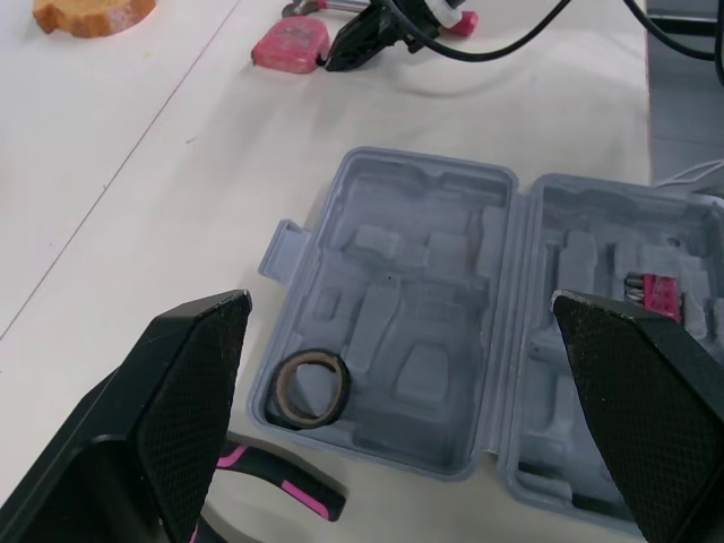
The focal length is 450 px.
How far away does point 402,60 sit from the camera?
1.287 ft

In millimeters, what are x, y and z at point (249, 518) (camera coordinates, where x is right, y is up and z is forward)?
(-55, -122, 216)

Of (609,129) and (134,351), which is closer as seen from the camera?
(134,351)

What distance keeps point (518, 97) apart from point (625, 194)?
0.126m

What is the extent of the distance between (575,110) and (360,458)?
0.985 feet

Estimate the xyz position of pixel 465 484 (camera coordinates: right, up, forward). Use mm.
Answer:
(51, -105, 215)

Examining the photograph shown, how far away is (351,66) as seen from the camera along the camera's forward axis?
1.266 feet

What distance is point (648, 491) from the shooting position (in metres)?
0.068

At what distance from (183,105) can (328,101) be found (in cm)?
13.4

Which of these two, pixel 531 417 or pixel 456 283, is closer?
pixel 531 417

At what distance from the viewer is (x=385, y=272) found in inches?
10.73

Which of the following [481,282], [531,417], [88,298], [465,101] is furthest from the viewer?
[465,101]

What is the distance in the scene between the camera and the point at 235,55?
1.403ft

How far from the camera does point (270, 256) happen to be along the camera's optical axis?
0.259 metres

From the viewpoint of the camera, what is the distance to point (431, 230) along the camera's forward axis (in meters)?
0.291

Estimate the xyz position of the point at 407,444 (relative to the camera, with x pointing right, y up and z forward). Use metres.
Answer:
(0.023, -0.087, 0.222)

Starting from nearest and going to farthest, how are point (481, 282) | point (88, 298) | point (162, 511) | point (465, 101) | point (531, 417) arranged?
point (162, 511) < point (531, 417) < point (481, 282) < point (88, 298) < point (465, 101)

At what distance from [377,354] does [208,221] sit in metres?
0.164

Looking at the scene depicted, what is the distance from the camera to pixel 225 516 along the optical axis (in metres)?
0.217

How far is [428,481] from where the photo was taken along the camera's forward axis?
21.7 centimetres

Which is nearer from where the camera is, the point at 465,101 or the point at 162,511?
the point at 162,511

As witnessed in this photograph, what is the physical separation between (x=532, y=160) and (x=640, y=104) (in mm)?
106

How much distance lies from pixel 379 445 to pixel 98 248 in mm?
247
